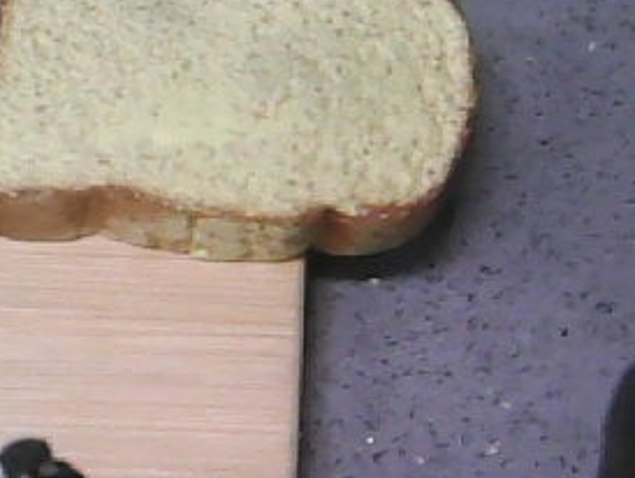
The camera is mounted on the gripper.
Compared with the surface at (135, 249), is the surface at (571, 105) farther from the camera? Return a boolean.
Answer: true
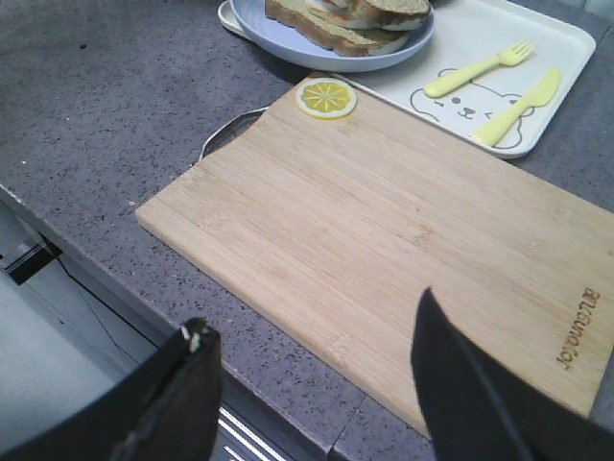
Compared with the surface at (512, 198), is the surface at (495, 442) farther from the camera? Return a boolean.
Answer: false
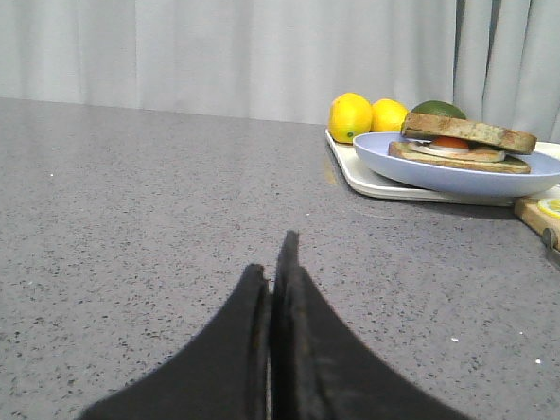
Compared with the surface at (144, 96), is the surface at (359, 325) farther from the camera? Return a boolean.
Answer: false
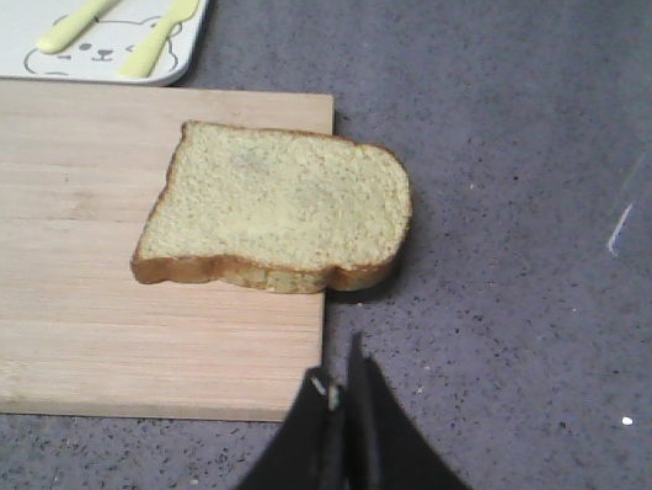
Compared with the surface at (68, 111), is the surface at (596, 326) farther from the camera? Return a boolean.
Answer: false
